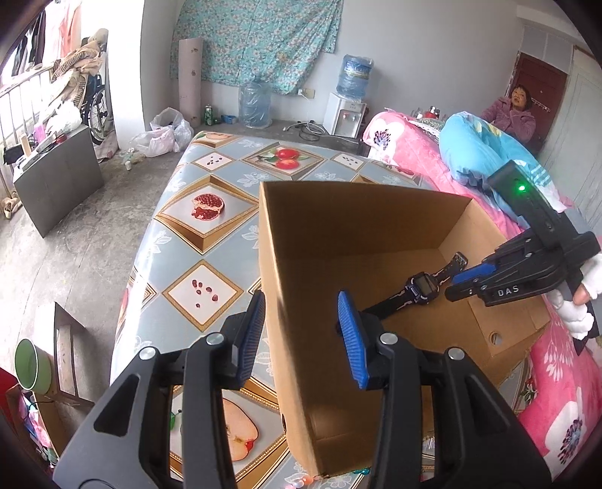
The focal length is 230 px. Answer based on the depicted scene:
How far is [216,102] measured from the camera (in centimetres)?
167.8

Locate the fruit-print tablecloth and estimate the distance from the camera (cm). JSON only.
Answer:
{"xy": [203, 226], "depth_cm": 30.0}

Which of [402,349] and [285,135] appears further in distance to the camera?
[285,135]

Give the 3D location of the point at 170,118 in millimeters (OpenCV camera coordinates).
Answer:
(-985, -902, 1344)

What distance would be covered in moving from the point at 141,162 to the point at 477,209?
168.8cm

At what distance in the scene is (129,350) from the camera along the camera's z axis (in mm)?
167

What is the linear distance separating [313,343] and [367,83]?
6.693 feet

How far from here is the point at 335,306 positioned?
0.25 m

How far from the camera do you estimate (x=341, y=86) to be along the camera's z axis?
162.4 cm

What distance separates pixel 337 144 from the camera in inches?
69.62

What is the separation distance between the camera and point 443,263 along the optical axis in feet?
1.07

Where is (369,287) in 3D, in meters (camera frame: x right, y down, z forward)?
(0.083, 0.059, 0.275)

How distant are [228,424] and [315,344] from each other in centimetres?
12.0

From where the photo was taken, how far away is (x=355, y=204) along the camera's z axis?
0.23 m

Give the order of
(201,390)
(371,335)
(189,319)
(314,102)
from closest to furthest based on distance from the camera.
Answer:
(201,390), (371,335), (189,319), (314,102)

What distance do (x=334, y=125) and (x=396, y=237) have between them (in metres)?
1.86

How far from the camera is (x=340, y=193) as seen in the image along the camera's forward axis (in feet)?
0.70

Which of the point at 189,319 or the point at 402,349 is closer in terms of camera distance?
the point at 402,349
